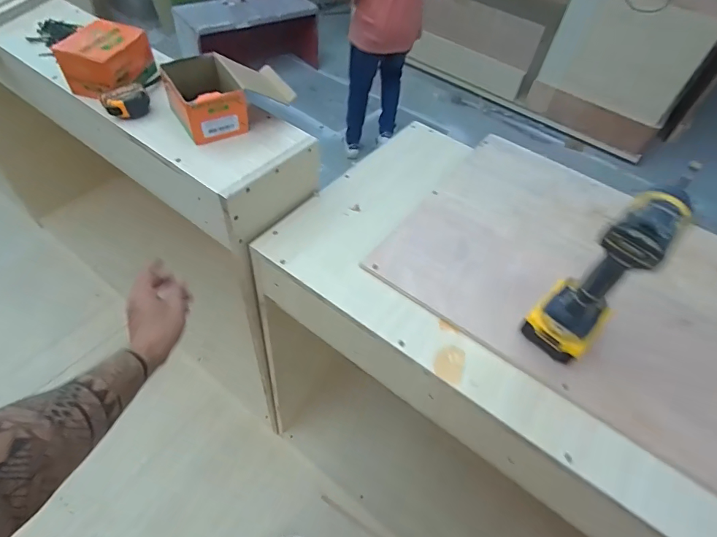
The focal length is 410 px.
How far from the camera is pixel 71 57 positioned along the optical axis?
654mm

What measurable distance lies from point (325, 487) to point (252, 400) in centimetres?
38.8

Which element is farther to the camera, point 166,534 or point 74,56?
point 166,534

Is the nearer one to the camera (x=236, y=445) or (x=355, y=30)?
(x=236, y=445)

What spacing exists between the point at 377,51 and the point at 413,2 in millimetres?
263

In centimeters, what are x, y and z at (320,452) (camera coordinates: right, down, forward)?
(-12.5, 60.3, 134.7)

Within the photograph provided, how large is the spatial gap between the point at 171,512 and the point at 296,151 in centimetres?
121.3

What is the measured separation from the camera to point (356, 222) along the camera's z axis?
716mm

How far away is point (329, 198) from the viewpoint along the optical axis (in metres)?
0.75

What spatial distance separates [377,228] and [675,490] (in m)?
0.53

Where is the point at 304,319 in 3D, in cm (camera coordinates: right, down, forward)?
(-9.1, 8.5, 68.9)

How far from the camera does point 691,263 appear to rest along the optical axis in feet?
2.52

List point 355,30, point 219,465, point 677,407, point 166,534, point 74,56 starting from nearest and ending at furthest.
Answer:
1. point 677,407
2. point 74,56
3. point 166,534
4. point 219,465
5. point 355,30

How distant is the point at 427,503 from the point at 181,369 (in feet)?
3.10

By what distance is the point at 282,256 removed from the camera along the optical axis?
65.4 cm

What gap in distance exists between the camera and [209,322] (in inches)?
60.11

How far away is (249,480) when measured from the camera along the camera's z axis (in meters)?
1.33

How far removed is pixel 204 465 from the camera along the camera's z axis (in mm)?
1354

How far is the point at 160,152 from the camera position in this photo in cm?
64.7

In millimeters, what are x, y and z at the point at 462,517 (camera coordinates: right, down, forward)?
(314, 753, 1245)

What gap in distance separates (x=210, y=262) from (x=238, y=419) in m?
0.81

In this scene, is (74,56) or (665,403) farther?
(74,56)

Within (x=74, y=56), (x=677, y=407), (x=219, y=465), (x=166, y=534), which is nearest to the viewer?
(x=677, y=407)
